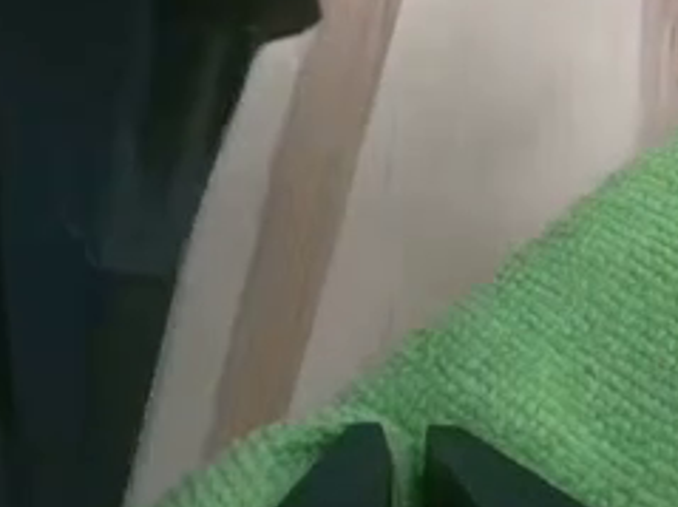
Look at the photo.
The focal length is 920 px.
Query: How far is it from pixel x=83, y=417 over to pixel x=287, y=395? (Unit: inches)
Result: My estimate is 1.2 inches.
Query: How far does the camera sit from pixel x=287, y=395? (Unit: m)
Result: Estimated at 0.117 metres.
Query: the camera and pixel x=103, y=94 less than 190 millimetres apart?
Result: Yes
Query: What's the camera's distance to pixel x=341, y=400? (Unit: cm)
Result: Maybe 11.5 centimetres.
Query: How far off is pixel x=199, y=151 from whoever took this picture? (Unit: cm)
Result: Roughly 9.5 centimetres from the viewpoint.
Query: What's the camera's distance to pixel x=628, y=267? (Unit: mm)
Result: The camera is 120 millimetres from pixel x=628, y=267.
